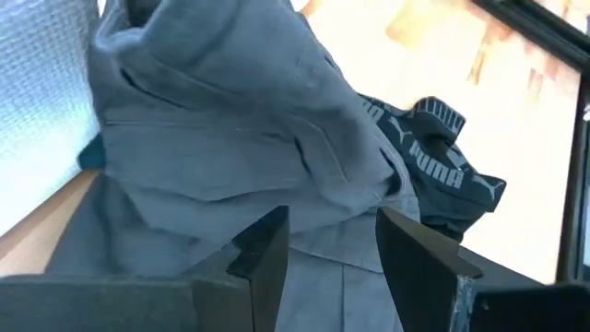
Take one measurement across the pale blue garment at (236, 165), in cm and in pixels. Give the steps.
Actual size ~ 25.1 cm
Edge pixels: (107, 165), (404, 165)
Size in pixels = 404 - 107 = 297 px
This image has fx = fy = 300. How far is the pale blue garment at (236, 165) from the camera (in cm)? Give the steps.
Depth = focal length * actual size / size in pixels = 300 * 25.1 / 297 = 25.4 cm
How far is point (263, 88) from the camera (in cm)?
21.1
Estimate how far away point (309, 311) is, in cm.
26.1
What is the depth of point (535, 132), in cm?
43.1
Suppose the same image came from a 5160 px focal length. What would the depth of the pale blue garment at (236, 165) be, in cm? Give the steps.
Depth = focal length * actual size / size in pixels = 5160 * 25.1 / 297 = 436.1 cm
